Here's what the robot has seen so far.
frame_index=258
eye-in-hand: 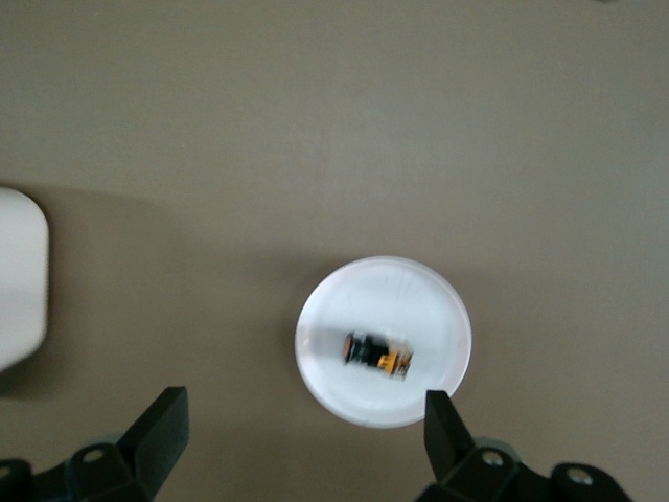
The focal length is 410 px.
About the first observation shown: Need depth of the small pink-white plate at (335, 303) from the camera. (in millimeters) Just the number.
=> 443
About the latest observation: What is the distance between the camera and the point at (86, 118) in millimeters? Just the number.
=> 443
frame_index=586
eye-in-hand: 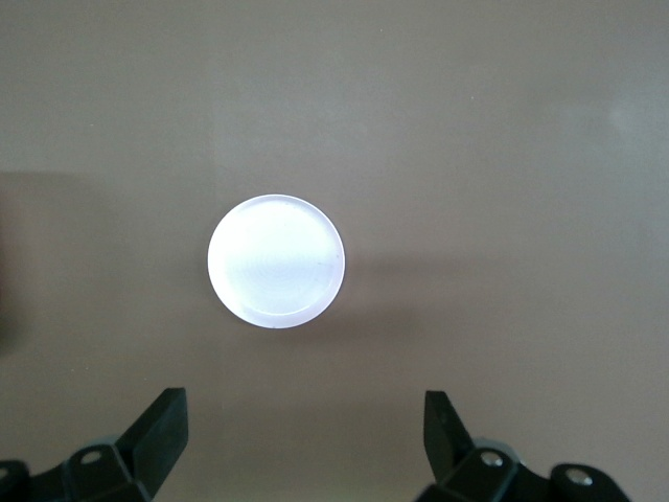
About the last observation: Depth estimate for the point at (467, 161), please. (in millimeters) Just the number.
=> 557
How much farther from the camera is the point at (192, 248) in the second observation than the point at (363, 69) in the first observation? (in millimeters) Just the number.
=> 143
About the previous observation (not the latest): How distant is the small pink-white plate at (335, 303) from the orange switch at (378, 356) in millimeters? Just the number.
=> 74
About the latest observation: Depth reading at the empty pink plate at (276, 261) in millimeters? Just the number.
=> 564
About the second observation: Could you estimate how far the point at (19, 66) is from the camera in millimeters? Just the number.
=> 513
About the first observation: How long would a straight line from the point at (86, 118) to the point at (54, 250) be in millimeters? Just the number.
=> 155
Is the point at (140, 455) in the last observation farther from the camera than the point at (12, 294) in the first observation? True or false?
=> False.
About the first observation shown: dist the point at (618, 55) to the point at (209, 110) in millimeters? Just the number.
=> 419
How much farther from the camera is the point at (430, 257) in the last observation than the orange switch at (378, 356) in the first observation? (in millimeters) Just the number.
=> 166
